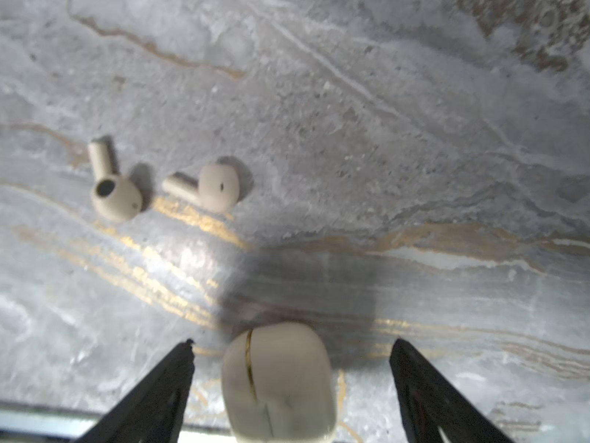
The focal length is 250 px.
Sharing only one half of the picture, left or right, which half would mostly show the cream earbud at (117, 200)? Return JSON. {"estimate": "left"}
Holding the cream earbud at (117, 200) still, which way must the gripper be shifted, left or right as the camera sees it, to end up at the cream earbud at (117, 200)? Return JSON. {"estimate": "left"}
